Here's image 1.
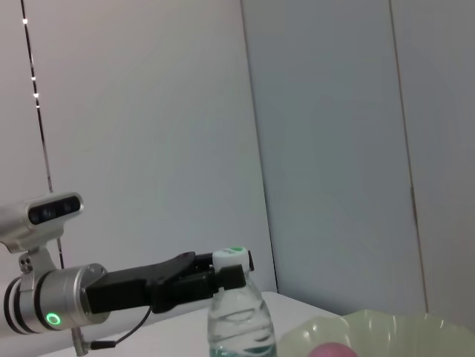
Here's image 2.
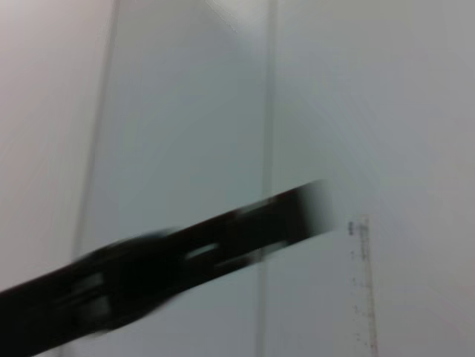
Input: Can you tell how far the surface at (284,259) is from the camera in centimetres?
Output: 54.7
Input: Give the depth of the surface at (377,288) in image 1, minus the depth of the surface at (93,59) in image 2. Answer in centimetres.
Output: -19.6
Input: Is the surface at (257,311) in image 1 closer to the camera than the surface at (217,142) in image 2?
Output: yes
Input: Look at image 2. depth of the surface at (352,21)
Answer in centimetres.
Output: 58.9
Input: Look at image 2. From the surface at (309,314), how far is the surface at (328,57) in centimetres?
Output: 32.8
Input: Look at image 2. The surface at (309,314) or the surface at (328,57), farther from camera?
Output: surface at (328,57)
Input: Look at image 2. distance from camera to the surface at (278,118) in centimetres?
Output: 61.5
